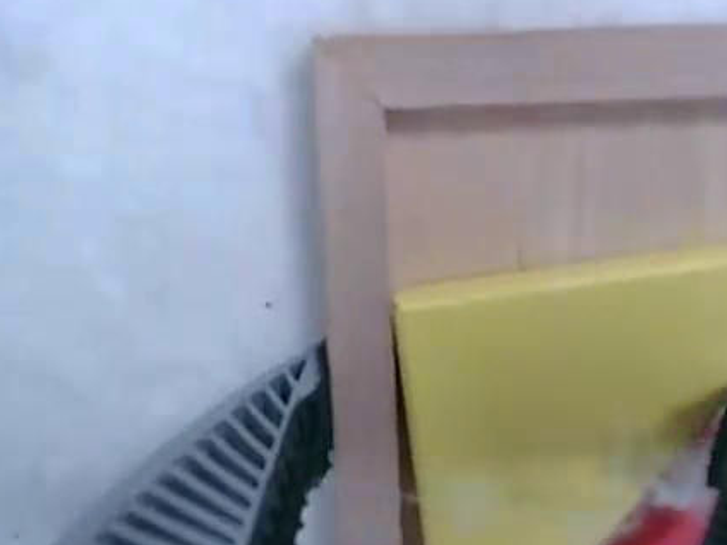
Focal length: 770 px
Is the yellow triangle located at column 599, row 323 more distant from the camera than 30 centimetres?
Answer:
No.
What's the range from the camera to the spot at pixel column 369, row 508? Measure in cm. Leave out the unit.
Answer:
12.4
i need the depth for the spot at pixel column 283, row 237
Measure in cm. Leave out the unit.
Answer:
11.8
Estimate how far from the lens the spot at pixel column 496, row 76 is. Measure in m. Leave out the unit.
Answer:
0.113
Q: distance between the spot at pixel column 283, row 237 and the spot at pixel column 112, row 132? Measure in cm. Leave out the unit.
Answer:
2.9
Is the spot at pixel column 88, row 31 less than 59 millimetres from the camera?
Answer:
No.
